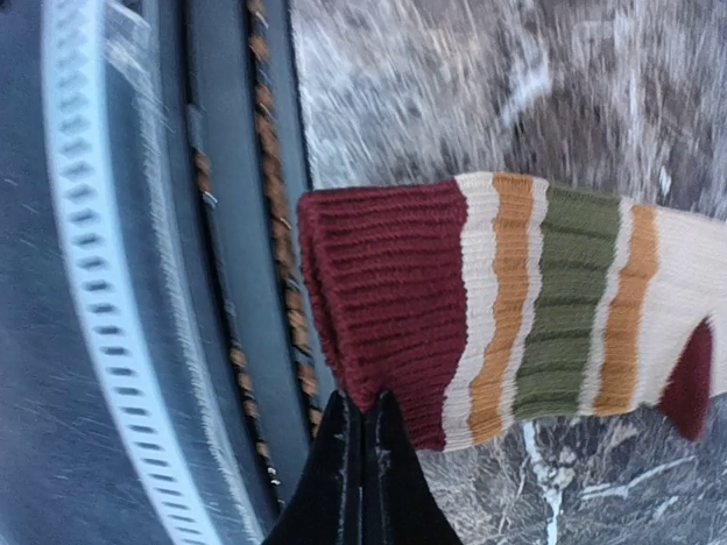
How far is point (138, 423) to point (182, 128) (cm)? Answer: 14.4 cm
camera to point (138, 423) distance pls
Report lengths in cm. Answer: 17.1 cm
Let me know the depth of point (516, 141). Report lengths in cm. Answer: 12.8 cm
